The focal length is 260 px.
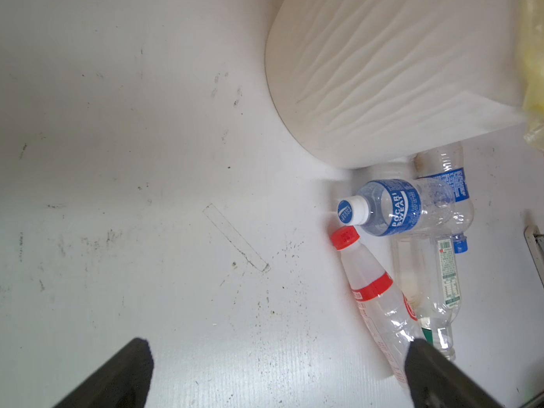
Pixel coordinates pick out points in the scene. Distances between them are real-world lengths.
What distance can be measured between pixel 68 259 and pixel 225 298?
128 millimetres

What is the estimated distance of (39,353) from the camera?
0.191 meters

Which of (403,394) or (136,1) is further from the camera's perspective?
(403,394)

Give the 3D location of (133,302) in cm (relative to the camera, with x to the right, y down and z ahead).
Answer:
(-11.4, 7.6, 21.9)

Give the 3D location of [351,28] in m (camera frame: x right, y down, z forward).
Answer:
(0.056, -0.116, 0.183)

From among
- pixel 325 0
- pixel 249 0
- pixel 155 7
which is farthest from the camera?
pixel 249 0

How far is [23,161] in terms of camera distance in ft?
0.665

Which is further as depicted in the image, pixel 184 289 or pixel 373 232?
pixel 373 232

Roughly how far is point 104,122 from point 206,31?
140 millimetres

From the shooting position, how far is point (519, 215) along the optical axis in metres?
0.517

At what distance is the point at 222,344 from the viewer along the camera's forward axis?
0.244 metres

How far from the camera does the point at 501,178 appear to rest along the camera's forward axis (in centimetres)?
50.4

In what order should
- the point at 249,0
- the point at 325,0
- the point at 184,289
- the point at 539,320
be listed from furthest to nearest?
the point at 539,320
the point at 249,0
the point at 184,289
the point at 325,0

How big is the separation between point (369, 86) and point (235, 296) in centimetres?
20.9

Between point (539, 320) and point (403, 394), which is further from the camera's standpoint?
point (539, 320)

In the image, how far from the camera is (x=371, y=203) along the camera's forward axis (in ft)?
0.950

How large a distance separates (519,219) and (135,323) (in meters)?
0.685

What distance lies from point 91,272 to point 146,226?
1.99 inches

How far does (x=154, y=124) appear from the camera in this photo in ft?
0.806

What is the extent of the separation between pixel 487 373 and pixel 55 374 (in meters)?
0.560

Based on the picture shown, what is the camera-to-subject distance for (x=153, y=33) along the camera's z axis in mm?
257

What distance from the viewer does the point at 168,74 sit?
258 mm

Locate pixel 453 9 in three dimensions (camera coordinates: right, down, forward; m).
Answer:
(0.095, -0.096, 0.134)
